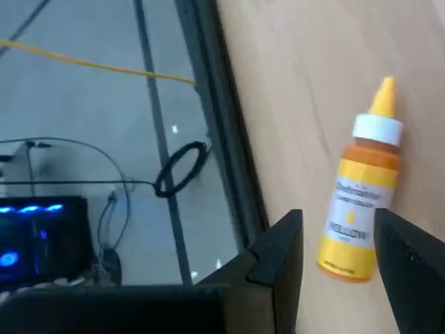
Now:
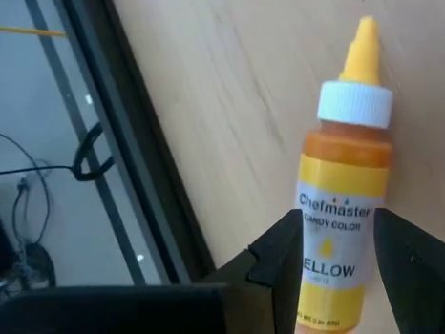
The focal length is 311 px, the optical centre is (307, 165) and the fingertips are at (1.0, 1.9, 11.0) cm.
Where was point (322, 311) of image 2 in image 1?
[343, 261]
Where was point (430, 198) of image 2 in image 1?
[429, 198]
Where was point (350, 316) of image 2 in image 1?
[363, 269]
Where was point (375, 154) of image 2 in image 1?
[389, 160]
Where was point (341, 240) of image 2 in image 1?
[359, 213]
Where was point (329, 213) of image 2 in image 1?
[353, 194]
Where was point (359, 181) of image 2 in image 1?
[376, 176]
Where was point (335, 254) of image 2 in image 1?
[355, 222]
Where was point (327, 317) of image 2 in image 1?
[346, 266]
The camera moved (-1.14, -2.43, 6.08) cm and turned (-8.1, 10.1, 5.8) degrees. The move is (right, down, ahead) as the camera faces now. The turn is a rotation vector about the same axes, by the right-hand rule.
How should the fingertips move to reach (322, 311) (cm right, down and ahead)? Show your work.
In image 1: (343, 261)
Lens distortion: small
Corrected for the turn = (343, 261) rotated by (8.1, -10.1, -5.8) degrees = (295, 213)
Shift in y = 213 - 311 = -98 px
Pixels from centre = 213 - 165 = 48 px
Depth = (focal length * move down - pixels from centre * move ahead) / shift = (311 * (-2.43) - 48 * 6.08) / (-98) = (-755.73 - 291.84) / (-98) = -1047.57 / (-98) = 10.7 cm
Right of the camera = (x - centre x) * depth / focal length = (322 - 307) * 10.7 / 311 = 0.5 cm
Down from the camera = (y - centre y) * depth / focal length = (311 - 165) * 10.7 / 311 = 5.0 cm
From the fingertips = (right, down, depth) - fingertips = (0.5, 5.0, 10.7) - (1.0, 1.9, 11.0) = (-0.5, 3.1, -0.3) cm
Between the fingers? no
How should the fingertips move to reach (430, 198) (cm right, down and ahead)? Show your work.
In image 1: (429, 198)
Lens distortion: small
Corrected for the turn = (429, 198) rotated by (8.1, -10.1, -5.8) degrees = (369, 144)
Shift in x = 369 - 430 = -61 px
Pixels from centre = 369 - 307 = 62 px
Depth = (focal length * move right - pixels from centre * move ahead) / shift = (311 * (-1.14) - 62 * 6.08) / (-61) = (-354.54 - 376.96) / (-61) = -731.5 / (-61) = 12.0 cm
Right of the camera = (x - centre x) * depth / focal length = (430 - 307) * 12.0 / 311 = 4.7 cm
Down from the camera = (y - centre y) * depth / focal length = (198 - 165) * 12.0 / 311 = 1.3 cm
From the fingertips = (right, down, depth) - fingertips = (4.7, 1.3, 12.0) - (1.0, 1.9, 11.0) = (3.7, -0.6, 1.0) cm
Between the fingers? maybe
